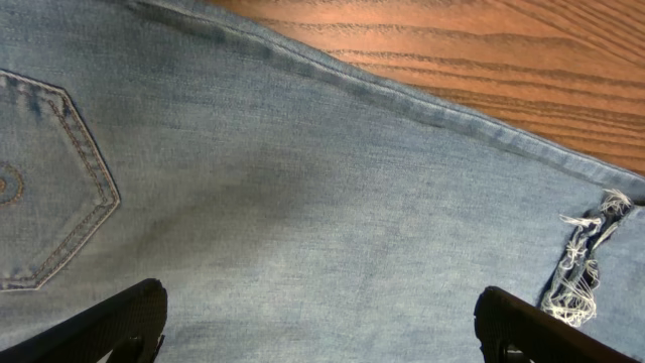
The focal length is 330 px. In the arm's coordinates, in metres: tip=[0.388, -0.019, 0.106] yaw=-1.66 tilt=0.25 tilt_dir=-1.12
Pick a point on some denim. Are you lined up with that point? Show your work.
Denim: at (227, 167)
Spot straight below the gripper: (281, 178)
Error right in the picture ≈ -0.032 m
Error up in the picture ≈ 0.008 m
Picture right, in the arm's axes = (cos(yaw), sin(yaw)) = (cos(-1.66), sin(-1.66)) = (-0.089, -0.996)
Picture up, in the arm's axes = (-sin(yaw), cos(yaw)) = (0.996, -0.089)
Move = error right * picture right + error up * picture up = -0.032 * (-0.089, -0.996) + 0.008 * (0.996, -0.089) = (0.011, 0.031) m
Goal = tip + move = (0.388, -0.019) + (0.011, 0.031) = (0.399, 0.012) m
Length of the move = sqrt(0.011^2 + 0.031^2) = 0.033 m
Lined up (within 0.02 m)? 0.033 >= 0.02, so no
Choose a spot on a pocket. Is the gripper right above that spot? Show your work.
Pocket: at (58, 197)
Spot straight below the gripper: (281, 178)
Error right in the picture ≈ -0.123 m
Error up in the picture ≈ -0.005 m
Picture right, in the arm's axes = (cos(yaw), sin(yaw)) = (cos(-1.66), sin(-1.66)) = (-0.089, -0.996)
Picture up, in the arm's axes = (-sin(yaw), cos(yaw)) = (0.996, -0.089)
Move = error right * picture right + error up * picture up = -0.123 * (-0.089, -0.996) + (-0.005) * (0.996, -0.089) = (0.006, 0.123) m
Goal = tip + move = (0.388, -0.019) + (0.006, 0.123) = (0.394, 0.104) m
Length of the move = sqrt(0.006^2 + 0.123^2) = 0.123 m
Lined up (within 0.02 m)? 0.123 >= 0.02, so no
